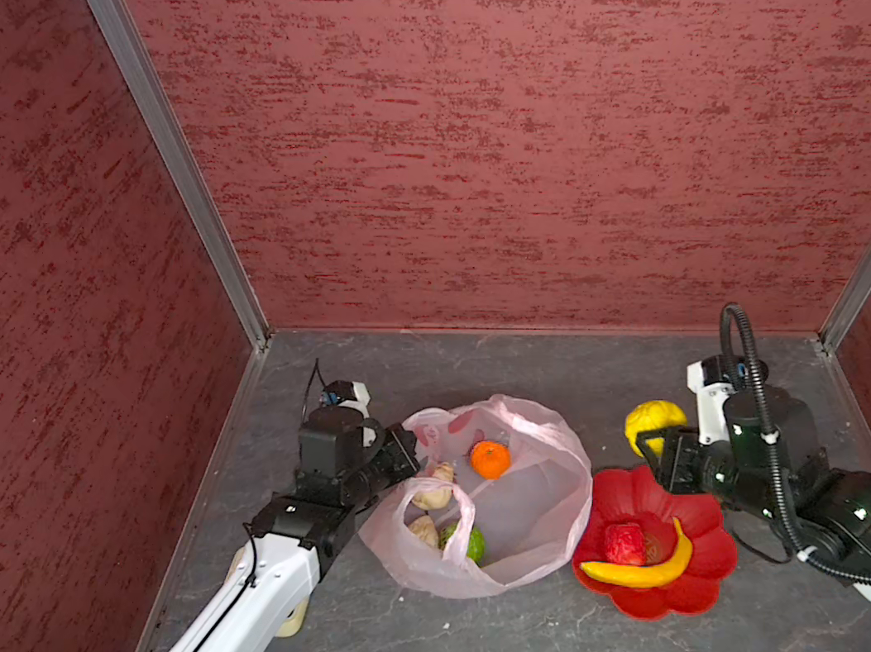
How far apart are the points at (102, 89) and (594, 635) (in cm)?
101.2
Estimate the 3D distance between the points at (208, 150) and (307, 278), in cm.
27.9
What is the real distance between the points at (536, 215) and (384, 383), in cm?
43.0
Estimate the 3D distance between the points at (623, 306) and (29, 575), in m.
1.015
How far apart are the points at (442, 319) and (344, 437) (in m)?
0.661
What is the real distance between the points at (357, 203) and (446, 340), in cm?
32.3
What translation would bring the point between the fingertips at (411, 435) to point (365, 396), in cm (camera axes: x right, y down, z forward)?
-4.6, -5.6, -7.3
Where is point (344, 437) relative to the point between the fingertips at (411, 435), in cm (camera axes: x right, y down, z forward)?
-3.1, -1.5, -21.5
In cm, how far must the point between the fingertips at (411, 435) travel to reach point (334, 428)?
22.7
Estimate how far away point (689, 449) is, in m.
0.615
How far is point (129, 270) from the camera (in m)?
0.863
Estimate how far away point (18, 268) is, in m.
0.669
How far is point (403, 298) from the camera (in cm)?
120.4
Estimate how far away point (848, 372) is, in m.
1.245
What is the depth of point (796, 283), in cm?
118.3
